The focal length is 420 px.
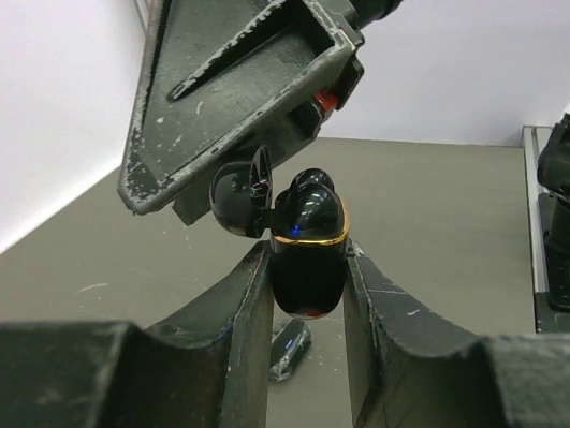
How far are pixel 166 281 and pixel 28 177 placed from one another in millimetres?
348

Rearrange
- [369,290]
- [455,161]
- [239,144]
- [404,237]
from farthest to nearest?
[455,161], [404,237], [239,144], [369,290]

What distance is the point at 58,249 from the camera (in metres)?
0.62

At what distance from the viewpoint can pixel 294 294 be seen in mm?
121

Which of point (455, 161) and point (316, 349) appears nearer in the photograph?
point (316, 349)

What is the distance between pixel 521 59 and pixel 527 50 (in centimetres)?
1.5

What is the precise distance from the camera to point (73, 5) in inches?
28.47

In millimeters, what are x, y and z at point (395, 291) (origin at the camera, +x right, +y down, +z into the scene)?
(26, 18, 99)

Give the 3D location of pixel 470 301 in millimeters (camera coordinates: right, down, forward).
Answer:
(193, 91, 428)

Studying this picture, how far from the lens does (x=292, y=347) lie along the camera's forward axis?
1.286ft

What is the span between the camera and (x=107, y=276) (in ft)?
1.82

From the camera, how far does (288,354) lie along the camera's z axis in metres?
0.39

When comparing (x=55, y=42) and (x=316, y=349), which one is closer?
(x=316, y=349)

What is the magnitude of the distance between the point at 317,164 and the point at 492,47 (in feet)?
1.10

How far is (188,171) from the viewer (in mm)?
126

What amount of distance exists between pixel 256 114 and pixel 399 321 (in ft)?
0.23

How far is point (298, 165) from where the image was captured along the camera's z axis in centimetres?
71.6

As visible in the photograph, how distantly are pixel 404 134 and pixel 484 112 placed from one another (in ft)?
0.48

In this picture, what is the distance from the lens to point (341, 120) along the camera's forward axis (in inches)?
31.48

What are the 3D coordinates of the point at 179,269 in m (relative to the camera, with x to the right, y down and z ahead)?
(-0.133, 0.070, 0.542)

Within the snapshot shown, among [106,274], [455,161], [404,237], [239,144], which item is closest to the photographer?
[239,144]

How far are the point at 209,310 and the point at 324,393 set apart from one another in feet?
1.06

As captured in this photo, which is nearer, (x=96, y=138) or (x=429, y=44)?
(x=429, y=44)
